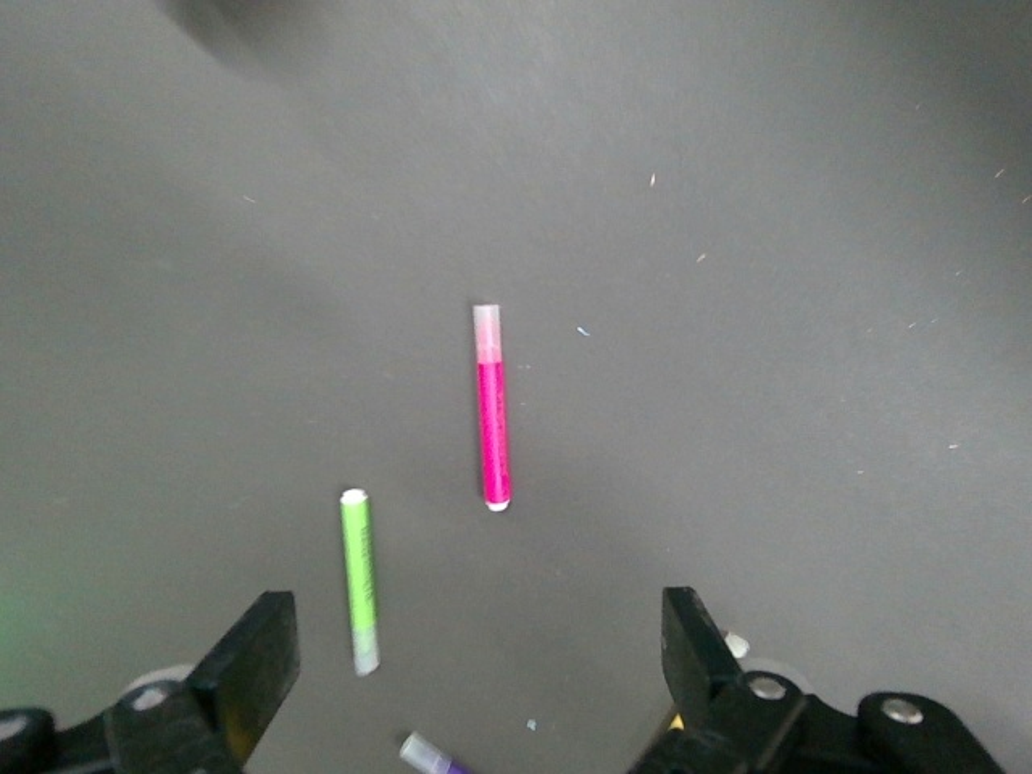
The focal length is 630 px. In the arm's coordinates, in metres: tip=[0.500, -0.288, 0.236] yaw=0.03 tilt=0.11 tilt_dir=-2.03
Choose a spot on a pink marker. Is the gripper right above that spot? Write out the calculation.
Pink marker: at (492, 408)
Spot straight below the gripper: (523, 422)
Gap right in the picture ≈ -0.019 m
Gap up in the picture ≈ 0.011 m
Picture right, in the arm's axes = (cos(yaw), sin(yaw)) = (cos(0.03), sin(0.03)) = (1.000, 0.030)
Picture up, in the arm's axes = (-sin(yaw), cos(yaw)) = (-0.030, 1.000)
Move = gap right * picture right + gap up * picture up = -0.019 * (1.000, 0.030) + 0.011 * (-0.030, 1.000) = (-0.019, 0.010) m
Target = tip + move = (0.500, -0.288) + (-0.019, 0.010) = (0.481, -0.278) m
Length of the move = sqrt((-0.019)^2 + 0.010^2) = 0.021 m
Lined up (within 0.02 m)? 0.021 >= 0.02, so no
